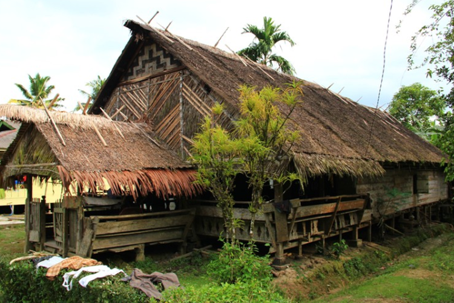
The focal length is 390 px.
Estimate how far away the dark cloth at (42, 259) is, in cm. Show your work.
Endpoints: (33, 264), (52, 255)
Physical span ≈ 35.0 cm
Apparent span = √((52 − 33)² + (264 − 255)²) = 21 px
Depth = focal length × physical span ÷ apparent span = 390 × 35.0 ÷ 21 = 650.0 cm
